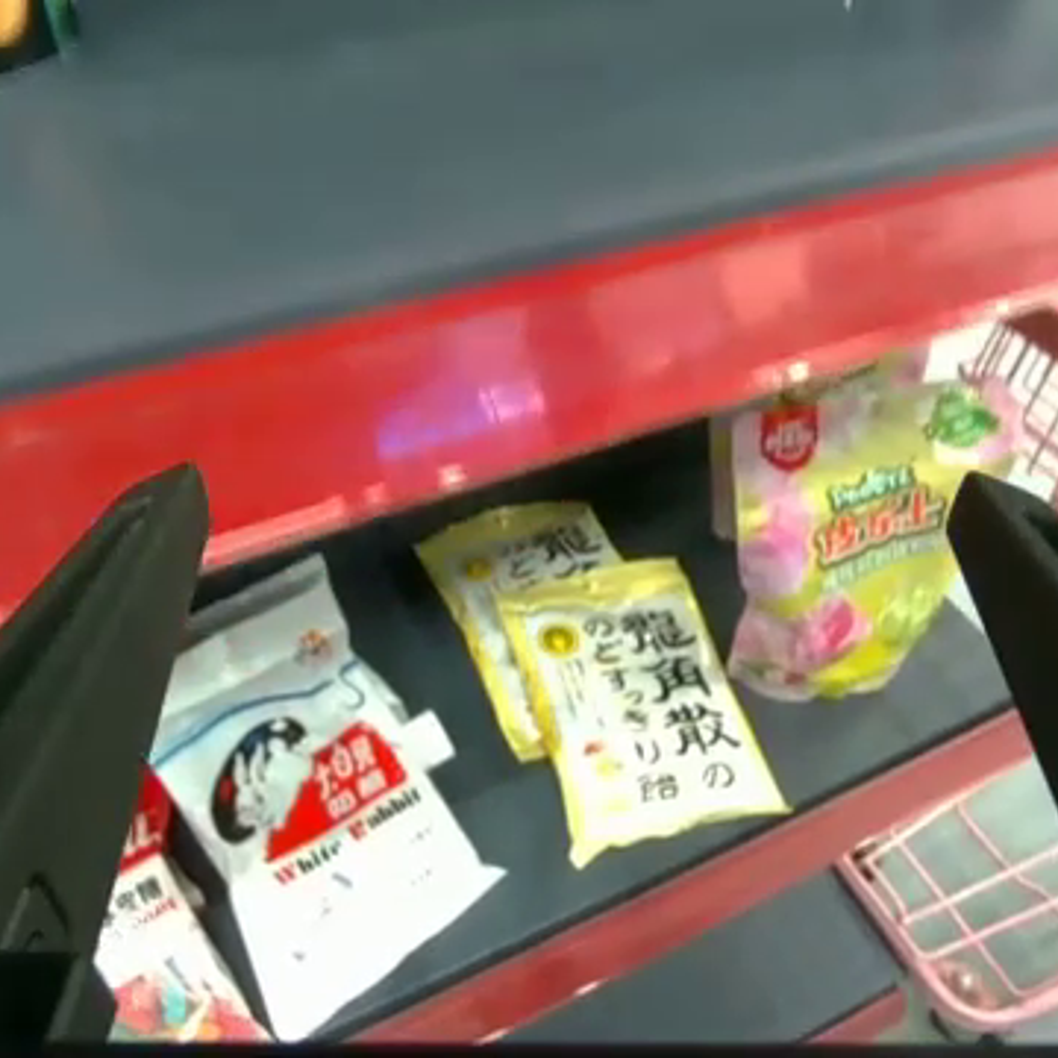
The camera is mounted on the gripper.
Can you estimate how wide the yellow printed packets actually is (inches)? Somewhere near 4.9 in.
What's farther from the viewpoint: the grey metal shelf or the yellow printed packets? That's the yellow printed packets.
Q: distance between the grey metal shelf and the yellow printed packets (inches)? 16.3 in
